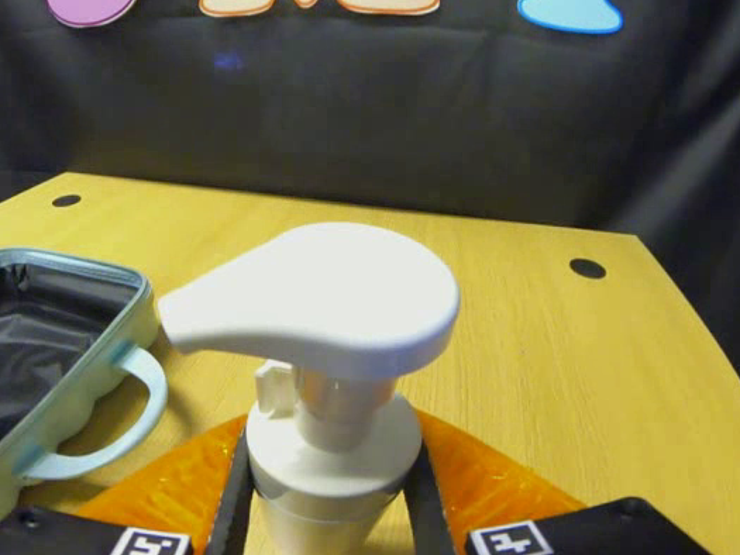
Prompt: Taking the spot at (286, 437) as the closer one, how much farther is the suitcase @ (45, 420), in mm?
Response: Roughly 131 mm.

Prompt: Need the camera-distance difference: the spot at (595, 148) minus the white pump bottle @ (315, 307). Answer in mm.
Response: Roughly 595 mm.

Prompt: distance the table @ (551, 379) and the spot at (654, 293)
Answer in mm.
Response: Roughly 281 mm.

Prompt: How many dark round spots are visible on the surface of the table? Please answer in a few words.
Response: Two dark spots

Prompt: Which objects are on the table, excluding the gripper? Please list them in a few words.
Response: White pump bottle, light blue open case

Prompt: From where this photo was taken, how far away is the table @ (551, 379), in mm?
Response: Roughly 418 mm.

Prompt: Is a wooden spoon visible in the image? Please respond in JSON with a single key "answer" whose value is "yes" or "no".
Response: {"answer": "no"}

